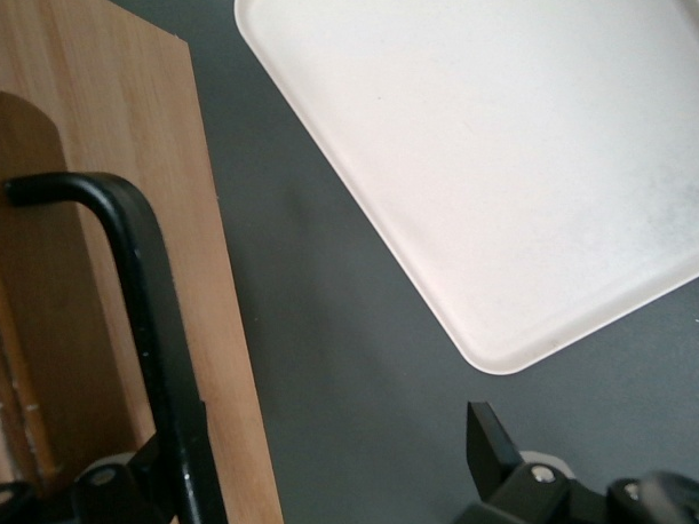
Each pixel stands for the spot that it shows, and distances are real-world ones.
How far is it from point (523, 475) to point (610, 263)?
29.6 cm

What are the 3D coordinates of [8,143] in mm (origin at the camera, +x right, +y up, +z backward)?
(-93, 32, -121)

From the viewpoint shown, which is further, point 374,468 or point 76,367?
point 374,468

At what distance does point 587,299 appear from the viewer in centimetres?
34.5

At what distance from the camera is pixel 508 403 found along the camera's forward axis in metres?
0.379

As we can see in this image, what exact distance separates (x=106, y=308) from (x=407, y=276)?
263 mm

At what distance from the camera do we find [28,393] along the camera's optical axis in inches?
4.47

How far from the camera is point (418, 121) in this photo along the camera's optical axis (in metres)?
0.344

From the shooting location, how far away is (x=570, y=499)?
0.295 feet

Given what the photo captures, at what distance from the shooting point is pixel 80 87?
0.488 ft

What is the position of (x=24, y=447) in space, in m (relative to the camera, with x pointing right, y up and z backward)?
(-0.081, -0.047, -0.112)

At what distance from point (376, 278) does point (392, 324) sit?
43mm

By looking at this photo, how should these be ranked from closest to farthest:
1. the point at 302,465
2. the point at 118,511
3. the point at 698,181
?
1. the point at 118,511
2. the point at 698,181
3. the point at 302,465

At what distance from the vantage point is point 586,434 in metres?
0.371

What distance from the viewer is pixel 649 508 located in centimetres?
8.2

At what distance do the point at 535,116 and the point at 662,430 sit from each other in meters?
0.278

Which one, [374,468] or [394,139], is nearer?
[394,139]

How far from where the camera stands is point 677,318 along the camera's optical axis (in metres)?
0.335

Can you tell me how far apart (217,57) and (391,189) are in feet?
0.599

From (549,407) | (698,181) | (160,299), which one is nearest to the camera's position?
(160,299)

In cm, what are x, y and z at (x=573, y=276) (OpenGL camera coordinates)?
(17.8, -1.1, -34.3)

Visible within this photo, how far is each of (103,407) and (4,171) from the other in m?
0.072

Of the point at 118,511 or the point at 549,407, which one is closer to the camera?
the point at 118,511
